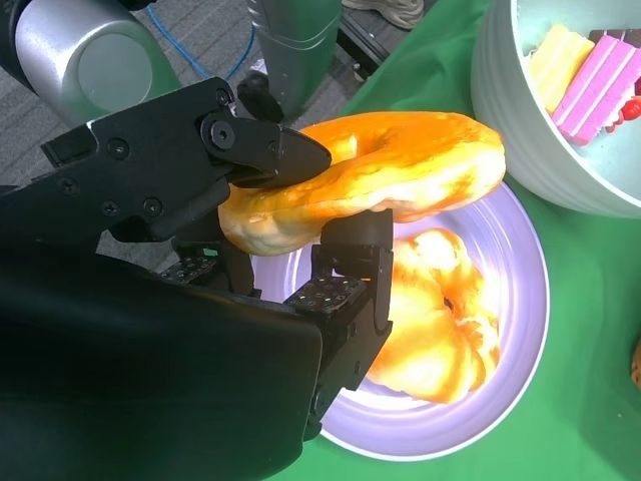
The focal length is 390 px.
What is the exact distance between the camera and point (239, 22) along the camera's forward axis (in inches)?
35.42

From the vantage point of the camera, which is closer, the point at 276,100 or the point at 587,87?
the point at 587,87

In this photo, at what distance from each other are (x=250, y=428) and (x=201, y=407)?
16mm

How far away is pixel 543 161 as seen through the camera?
20.9 cm

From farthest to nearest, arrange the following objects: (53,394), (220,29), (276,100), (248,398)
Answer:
(220,29)
(276,100)
(248,398)
(53,394)

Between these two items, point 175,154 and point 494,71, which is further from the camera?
point 494,71

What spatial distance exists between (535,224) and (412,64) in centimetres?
14.9

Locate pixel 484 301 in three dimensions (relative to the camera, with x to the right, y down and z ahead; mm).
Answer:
(102, 40, 249)

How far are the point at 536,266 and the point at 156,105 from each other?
0.251 metres

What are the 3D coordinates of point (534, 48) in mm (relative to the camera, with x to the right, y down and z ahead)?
(161, -147, 296)

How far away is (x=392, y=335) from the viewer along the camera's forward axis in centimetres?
20.8

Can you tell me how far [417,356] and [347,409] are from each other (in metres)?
0.055

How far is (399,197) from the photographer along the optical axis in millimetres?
117

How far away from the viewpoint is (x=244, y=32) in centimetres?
89.8

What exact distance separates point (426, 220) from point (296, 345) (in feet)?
0.602

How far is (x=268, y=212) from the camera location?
134mm

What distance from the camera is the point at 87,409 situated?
64mm

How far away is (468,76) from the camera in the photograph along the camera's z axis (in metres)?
0.293

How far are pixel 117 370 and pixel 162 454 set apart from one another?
0.79 inches

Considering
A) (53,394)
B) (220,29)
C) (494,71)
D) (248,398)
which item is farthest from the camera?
(220,29)

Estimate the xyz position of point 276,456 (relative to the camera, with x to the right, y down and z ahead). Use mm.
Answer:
(-12, 53, 95)

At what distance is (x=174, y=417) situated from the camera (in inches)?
2.91
